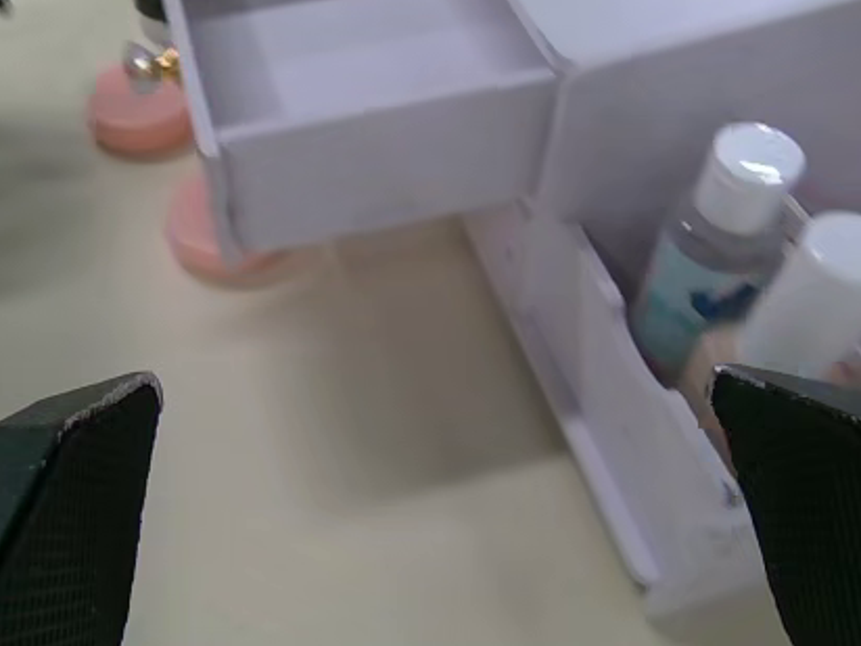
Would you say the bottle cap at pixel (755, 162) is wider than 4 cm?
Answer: Nope
